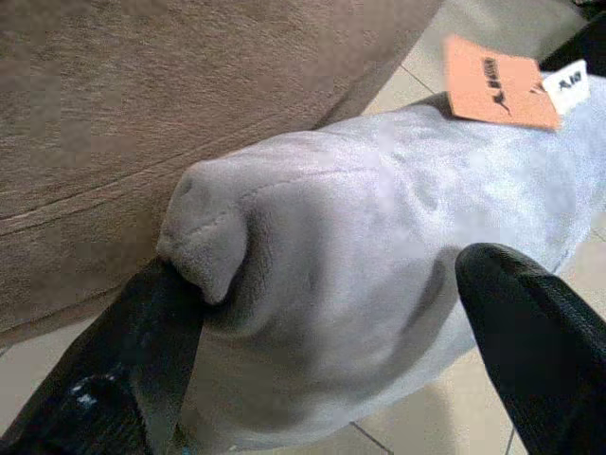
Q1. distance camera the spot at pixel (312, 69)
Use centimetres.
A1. 16.4 centimeters

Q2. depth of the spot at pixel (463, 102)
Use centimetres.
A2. 14.9 centimeters

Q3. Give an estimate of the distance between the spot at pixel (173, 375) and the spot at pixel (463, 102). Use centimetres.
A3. 13.7 centimeters

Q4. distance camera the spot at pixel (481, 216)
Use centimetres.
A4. 12.0 centimeters

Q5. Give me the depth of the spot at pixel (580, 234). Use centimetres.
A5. 15.9 centimeters

